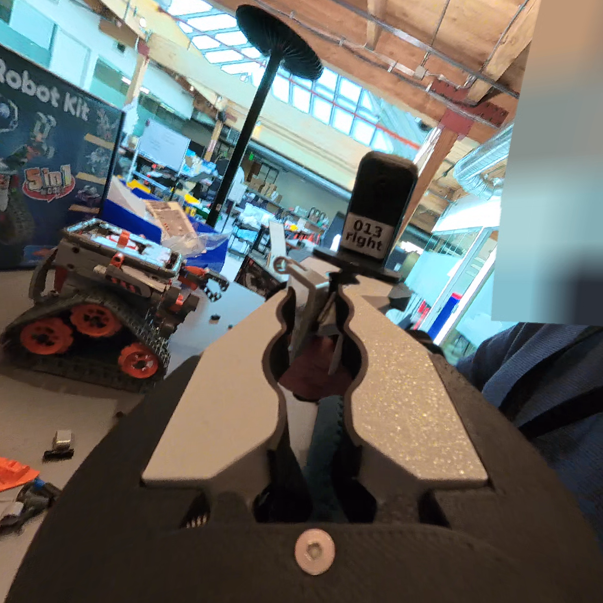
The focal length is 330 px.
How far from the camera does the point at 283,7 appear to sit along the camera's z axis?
386.8 cm

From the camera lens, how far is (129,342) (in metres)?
0.349

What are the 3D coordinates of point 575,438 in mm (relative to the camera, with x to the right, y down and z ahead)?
(192, 96, 212)

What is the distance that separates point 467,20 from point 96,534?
4.203m

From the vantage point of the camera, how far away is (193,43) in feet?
17.167

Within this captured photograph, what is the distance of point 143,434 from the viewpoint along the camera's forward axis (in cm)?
7.1

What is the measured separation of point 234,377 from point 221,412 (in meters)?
0.012

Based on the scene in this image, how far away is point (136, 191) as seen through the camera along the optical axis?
753 millimetres

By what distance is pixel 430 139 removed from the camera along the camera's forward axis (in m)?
4.185

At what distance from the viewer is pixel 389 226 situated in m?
0.264

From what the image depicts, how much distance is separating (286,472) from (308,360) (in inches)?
4.40

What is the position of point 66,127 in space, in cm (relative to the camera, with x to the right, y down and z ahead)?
(-26.7, -19.6, 40.6)

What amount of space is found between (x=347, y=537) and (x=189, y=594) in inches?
0.91

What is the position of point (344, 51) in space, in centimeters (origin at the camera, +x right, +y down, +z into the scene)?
(50.1, -279.2, 390.3)

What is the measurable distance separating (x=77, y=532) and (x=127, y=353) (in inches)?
11.38

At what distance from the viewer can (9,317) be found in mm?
340

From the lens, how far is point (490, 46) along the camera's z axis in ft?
10.382

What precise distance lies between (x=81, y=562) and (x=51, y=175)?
18.90 inches
